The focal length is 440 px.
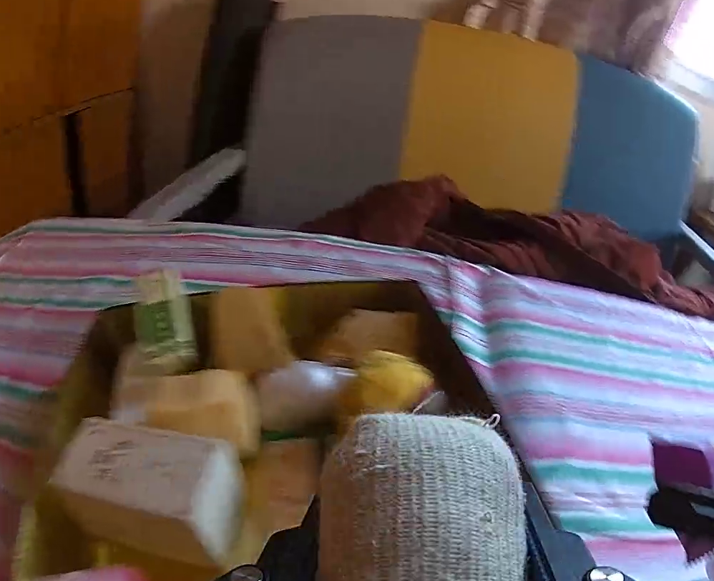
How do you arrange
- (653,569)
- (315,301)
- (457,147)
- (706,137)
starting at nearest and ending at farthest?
1. (653,569)
2. (315,301)
3. (457,147)
4. (706,137)

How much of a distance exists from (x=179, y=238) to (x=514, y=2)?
40.79 inches

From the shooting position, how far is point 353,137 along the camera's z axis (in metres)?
0.982

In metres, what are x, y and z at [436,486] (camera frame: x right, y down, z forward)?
(0.015, 0.038, 0.080)

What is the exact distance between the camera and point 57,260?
20.13 inches

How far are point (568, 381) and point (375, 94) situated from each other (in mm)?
815

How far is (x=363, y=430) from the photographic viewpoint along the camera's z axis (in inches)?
3.70

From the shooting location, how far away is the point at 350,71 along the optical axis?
945mm

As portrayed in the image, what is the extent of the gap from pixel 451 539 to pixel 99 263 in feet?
1.825

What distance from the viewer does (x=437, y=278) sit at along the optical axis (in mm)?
482

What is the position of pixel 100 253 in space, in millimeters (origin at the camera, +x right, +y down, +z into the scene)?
(-345, -65, 521)

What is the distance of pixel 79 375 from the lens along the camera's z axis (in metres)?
0.268

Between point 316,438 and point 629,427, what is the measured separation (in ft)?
0.849

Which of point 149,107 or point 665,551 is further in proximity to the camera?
point 149,107

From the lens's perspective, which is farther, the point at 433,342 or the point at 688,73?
the point at 688,73

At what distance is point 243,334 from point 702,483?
287 mm

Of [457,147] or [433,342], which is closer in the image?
[433,342]

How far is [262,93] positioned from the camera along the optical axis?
3.228 feet

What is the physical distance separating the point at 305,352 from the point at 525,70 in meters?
0.888

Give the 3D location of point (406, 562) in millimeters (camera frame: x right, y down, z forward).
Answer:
(8, 49, 69)

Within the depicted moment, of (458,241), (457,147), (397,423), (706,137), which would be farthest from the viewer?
(706,137)

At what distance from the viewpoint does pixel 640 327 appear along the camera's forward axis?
0.450 metres

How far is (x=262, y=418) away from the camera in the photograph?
271 mm
